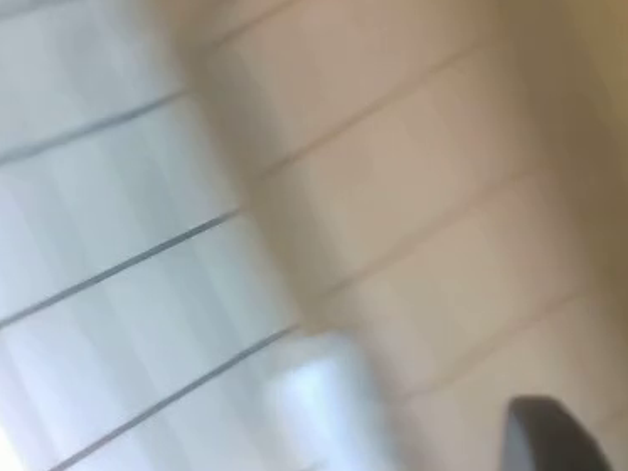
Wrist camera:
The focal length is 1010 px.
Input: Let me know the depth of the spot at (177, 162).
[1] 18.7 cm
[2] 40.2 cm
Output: 2
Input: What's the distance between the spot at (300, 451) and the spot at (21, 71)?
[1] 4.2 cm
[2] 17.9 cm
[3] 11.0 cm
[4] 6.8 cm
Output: 2
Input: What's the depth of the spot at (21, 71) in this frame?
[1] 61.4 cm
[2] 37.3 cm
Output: 2
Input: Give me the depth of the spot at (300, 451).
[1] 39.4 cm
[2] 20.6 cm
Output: 1
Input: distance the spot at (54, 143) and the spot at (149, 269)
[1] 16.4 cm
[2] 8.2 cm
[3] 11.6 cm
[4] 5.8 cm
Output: 4
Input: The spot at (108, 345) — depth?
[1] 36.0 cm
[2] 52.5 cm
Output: 1
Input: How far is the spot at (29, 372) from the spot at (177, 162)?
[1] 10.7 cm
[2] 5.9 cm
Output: 1
